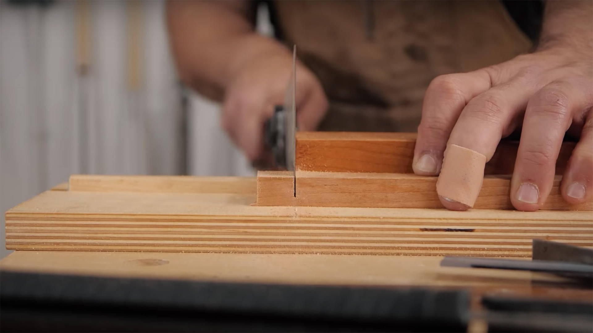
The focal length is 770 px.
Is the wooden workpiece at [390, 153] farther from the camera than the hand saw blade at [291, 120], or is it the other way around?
hand saw blade
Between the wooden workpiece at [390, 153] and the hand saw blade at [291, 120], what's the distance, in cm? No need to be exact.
8
